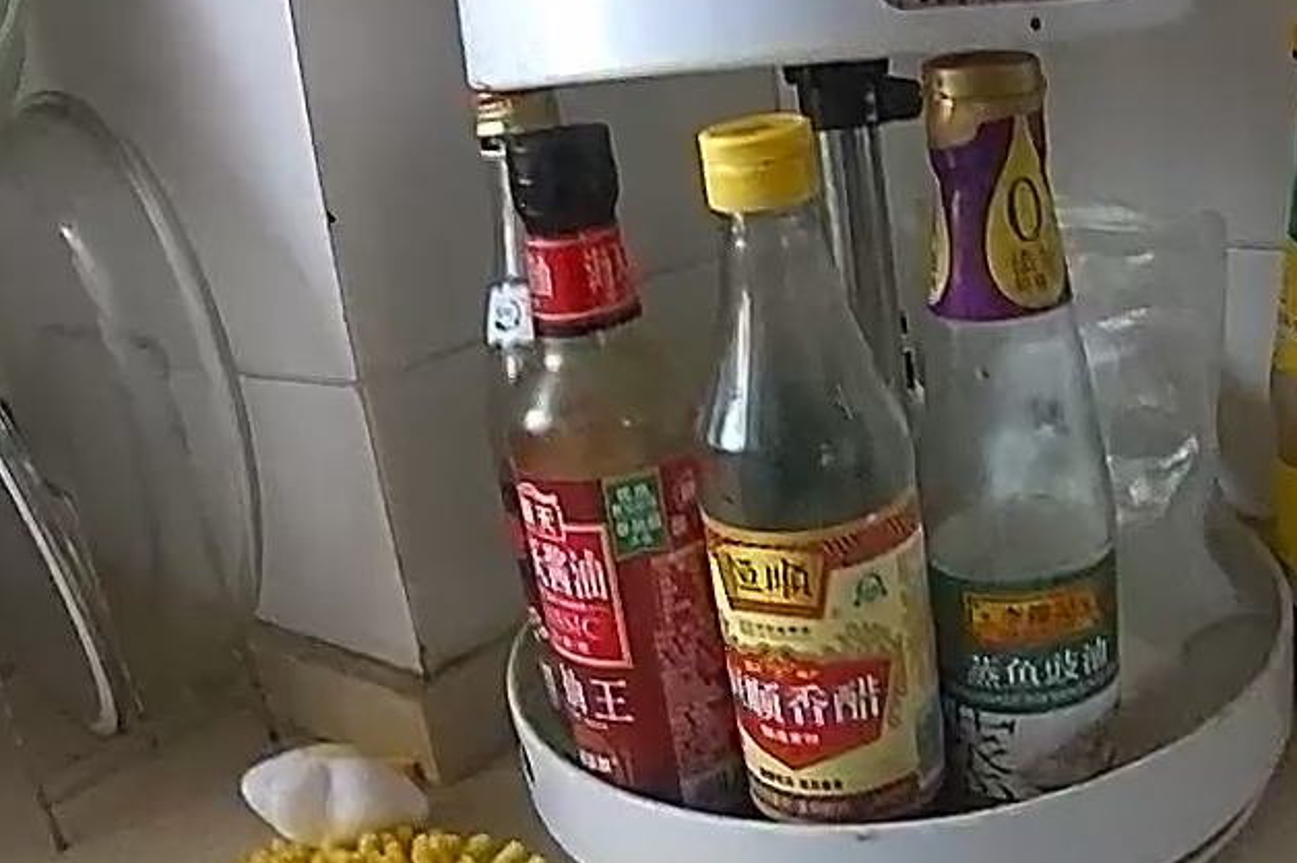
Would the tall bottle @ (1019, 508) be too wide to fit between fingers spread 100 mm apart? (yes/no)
no
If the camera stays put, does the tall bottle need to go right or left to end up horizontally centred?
left
